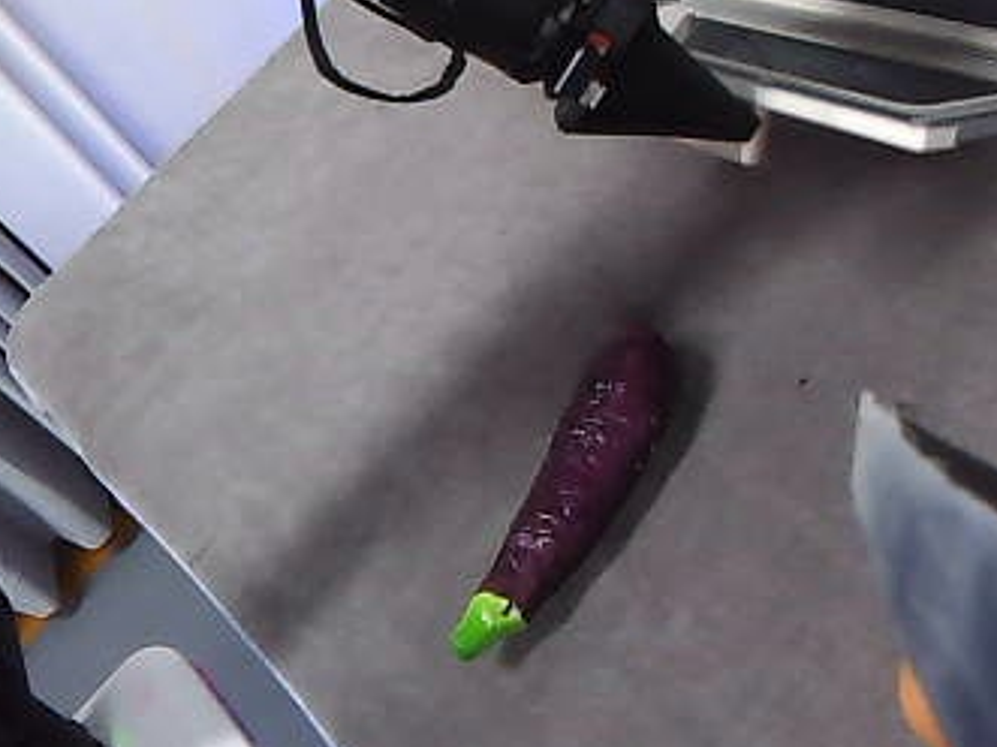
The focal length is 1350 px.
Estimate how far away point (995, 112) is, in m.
0.565
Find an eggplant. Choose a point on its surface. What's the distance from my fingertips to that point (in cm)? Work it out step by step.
Where the fingertips would meet: at (408, 444), depth ≈ 13.4 cm
Eggplant: at (609, 429), depth ≈ 60.1 cm
Ahead = object depth - fingertip depth = 60.1 - 13.4 = 46.7 cm
Right of the fingertips ≈ 8.9 cm
Down from the fingertips ≈ 8.3 cm
Total distance = √(ahead² + right² + down²) = √(46.7² + 8.9² + 8.3²) = 48.3 cm
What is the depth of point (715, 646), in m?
0.547
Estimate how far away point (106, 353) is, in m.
0.892
